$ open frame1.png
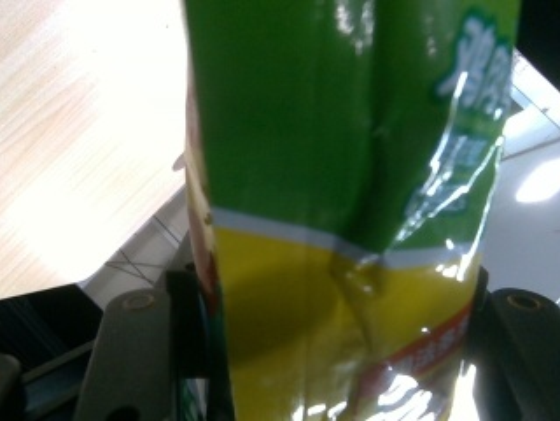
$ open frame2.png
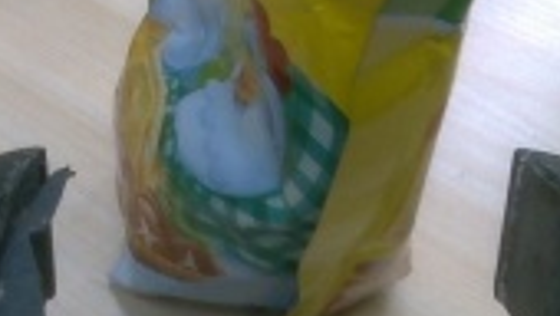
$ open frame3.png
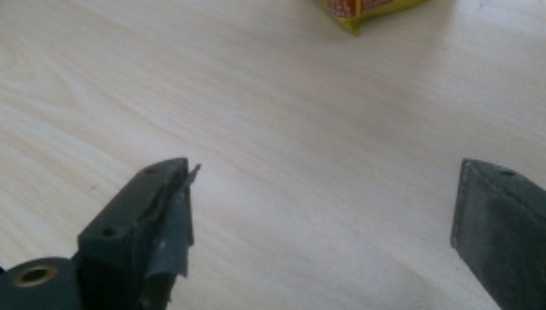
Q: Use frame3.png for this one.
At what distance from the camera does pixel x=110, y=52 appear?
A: 198 mm
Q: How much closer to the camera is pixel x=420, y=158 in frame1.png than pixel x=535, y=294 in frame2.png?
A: 40 mm
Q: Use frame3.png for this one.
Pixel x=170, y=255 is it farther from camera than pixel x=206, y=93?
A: no
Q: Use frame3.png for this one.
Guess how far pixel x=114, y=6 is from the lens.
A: 217 mm
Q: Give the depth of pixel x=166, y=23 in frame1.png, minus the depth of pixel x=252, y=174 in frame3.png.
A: 148 mm
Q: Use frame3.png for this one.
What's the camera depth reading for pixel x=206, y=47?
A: 193 mm
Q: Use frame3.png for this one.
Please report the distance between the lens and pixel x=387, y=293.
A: 124 mm
